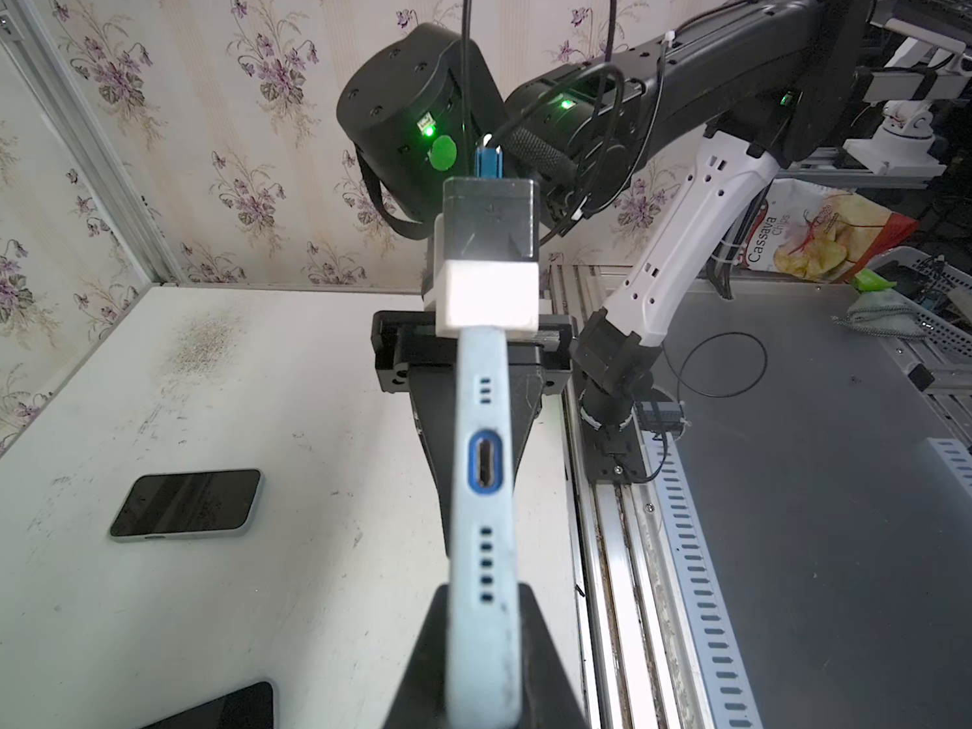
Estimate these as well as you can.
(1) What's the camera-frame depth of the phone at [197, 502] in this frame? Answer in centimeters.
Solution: 49.6cm.
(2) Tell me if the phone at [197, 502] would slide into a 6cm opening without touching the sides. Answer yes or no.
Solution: No.
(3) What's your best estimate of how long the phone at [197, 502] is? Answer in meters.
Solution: I make the phone at [197, 502] about 0.149m.
